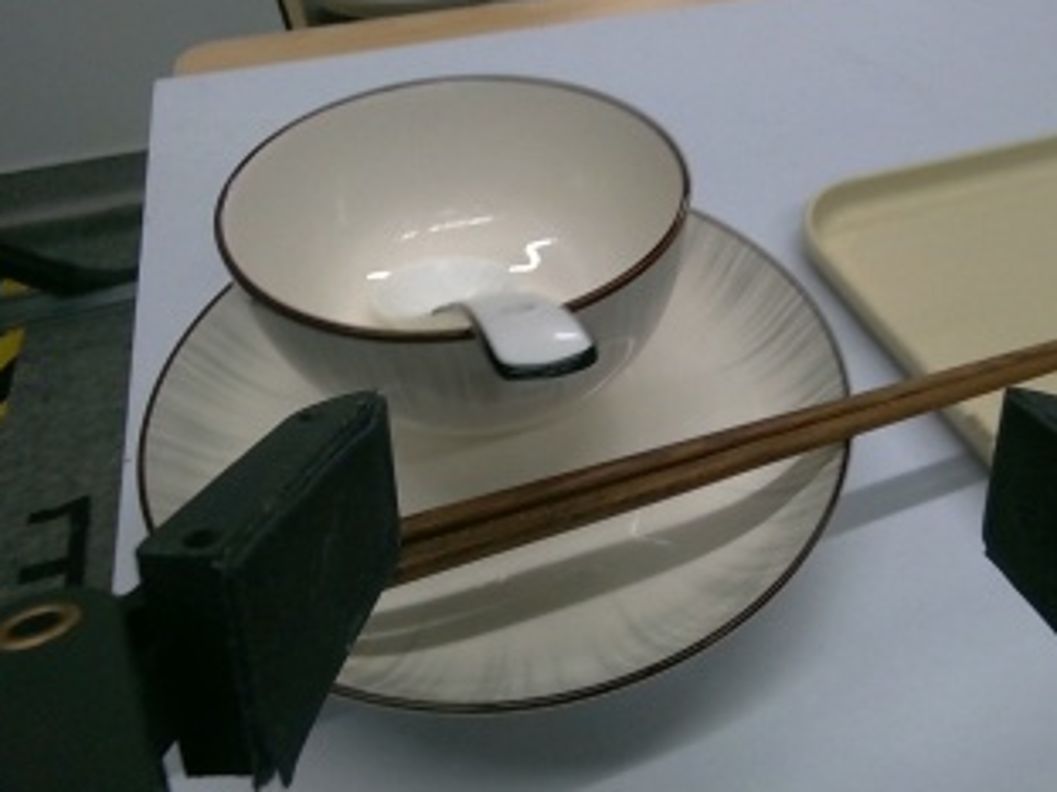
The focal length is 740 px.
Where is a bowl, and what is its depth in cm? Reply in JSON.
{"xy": [453, 192], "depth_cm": 22.7}
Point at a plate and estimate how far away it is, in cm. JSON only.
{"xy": [542, 627], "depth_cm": 17.4}
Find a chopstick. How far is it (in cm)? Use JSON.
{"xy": [467, 528], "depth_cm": 13.2}
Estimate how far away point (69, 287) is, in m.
1.174
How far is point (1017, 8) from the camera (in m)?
0.447
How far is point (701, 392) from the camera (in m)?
0.224
